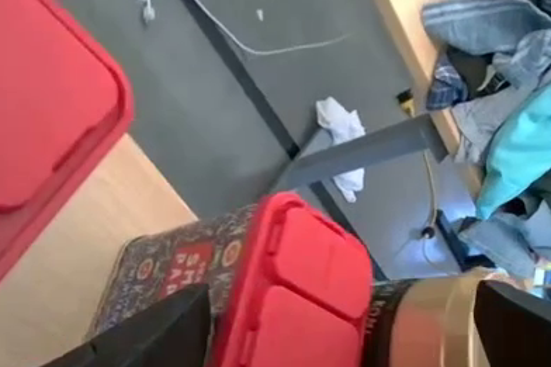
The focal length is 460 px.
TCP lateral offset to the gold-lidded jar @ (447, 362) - 3 centimeters right
